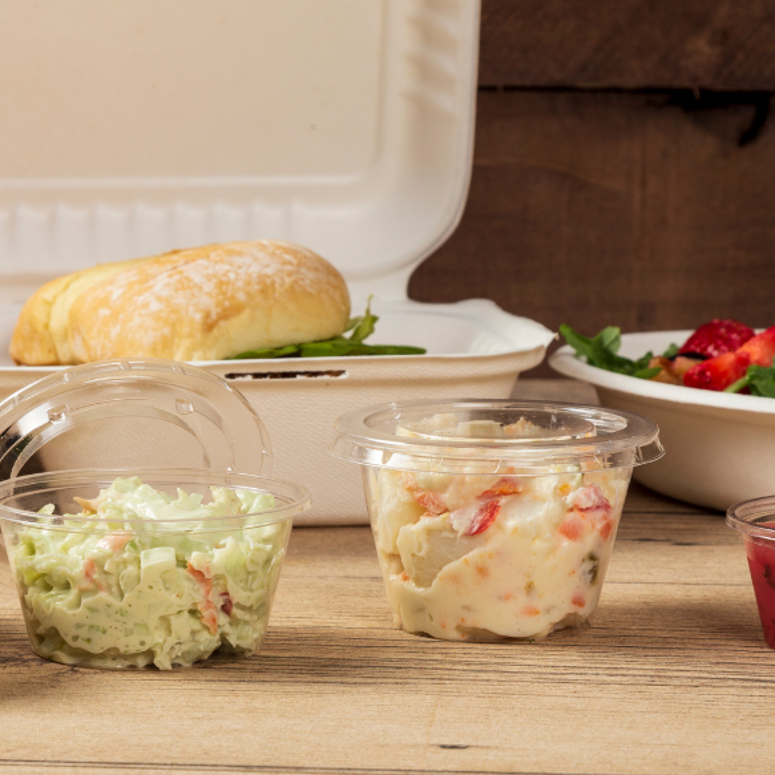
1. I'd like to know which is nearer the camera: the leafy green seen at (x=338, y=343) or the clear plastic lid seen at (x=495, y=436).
The clear plastic lid
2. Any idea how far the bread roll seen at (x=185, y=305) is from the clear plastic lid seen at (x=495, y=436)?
4.7 inches
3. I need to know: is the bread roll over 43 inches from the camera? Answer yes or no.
No
